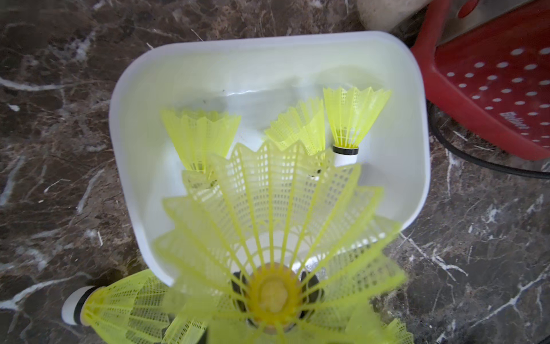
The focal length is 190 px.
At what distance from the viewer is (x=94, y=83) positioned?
0.548 feet

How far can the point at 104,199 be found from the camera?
175mm

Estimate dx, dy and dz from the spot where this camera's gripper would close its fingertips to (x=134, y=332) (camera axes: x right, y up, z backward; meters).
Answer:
(-0.101, -0.059, -0.045)

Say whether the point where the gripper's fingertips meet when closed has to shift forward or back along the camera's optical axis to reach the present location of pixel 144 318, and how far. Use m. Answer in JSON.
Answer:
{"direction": "forward", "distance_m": 0.052}

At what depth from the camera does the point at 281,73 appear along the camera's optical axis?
0.584ft

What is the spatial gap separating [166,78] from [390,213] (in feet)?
0.731

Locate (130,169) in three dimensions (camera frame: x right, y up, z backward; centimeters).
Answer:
(-9.1, 0.1, -12.3)

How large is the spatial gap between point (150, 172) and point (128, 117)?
38 mm

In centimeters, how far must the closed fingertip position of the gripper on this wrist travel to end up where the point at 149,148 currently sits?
12.4

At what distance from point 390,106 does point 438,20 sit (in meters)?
0.103

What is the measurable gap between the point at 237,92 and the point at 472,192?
36.3 cm

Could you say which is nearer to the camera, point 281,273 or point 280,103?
point 281,273

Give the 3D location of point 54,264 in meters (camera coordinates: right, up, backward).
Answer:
(-0.193, -0.077, -0.169)

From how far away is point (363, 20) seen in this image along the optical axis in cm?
21.9

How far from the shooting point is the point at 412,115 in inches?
7.04

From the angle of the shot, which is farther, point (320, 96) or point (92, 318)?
point (320, 96)

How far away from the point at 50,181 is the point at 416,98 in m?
0.328

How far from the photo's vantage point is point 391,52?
167mm

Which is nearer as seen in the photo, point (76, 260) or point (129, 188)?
point (129, 188)

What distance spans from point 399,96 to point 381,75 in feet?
0.085

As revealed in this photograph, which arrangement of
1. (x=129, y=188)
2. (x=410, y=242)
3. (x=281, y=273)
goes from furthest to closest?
(x=410, y=242) → (x=129, y=188) → (x=281, y=273)

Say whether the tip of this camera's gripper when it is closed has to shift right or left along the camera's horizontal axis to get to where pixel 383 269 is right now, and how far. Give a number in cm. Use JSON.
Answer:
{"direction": "right", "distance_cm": 3.5}

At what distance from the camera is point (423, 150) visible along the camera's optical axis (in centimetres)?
17.7

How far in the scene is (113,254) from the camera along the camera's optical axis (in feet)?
0.589

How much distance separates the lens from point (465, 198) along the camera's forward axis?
0.283 metres

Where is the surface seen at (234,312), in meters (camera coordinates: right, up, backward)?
(-0.014, -0.048, -0.070)

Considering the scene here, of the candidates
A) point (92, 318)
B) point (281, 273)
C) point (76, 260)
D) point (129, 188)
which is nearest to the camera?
point (281, 273)
